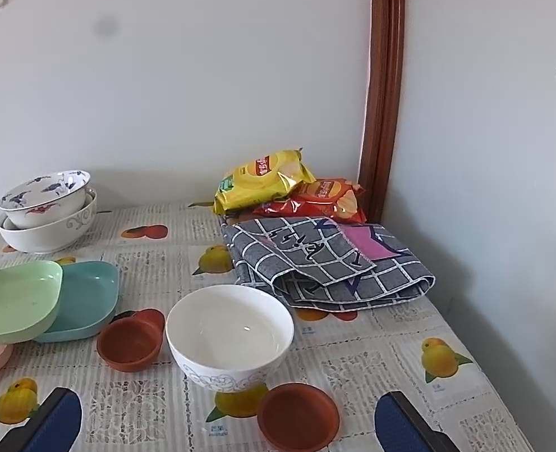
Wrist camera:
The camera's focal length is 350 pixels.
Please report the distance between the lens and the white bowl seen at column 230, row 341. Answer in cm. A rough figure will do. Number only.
36
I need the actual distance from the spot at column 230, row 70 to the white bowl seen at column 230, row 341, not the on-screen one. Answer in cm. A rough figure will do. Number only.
53
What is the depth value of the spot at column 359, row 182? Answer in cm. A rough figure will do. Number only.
83
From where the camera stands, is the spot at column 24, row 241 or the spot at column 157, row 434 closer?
spot at column 157, row 434
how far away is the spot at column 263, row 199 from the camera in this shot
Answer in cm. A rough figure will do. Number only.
61
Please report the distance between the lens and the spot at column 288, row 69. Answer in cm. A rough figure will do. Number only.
68
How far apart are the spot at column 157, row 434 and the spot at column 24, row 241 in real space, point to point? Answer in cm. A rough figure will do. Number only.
40
